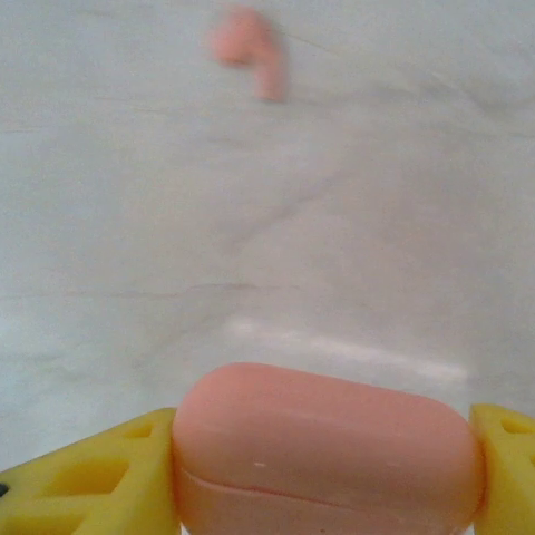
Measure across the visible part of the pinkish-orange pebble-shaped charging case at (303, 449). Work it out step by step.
Real size ≈ 5.0 cm
Endpoints: (174, 449), (478, 449)
Size in pixels = 478 − 174 = 304 px
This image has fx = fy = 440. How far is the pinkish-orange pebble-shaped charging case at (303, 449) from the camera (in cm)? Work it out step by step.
Distance from the camera = focal length × real size ÷ size in pixels = 440 × 5.0 ÷ 304 = 7.2 cm
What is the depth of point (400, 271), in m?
0.173
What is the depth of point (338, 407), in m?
0.070
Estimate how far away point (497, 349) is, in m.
0.172
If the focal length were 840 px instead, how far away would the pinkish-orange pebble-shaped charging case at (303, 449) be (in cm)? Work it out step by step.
Distance from the camera = focal length × real size ÷ size in pixels = 840 × 5.0 ÷ 304 = 13.8 cm
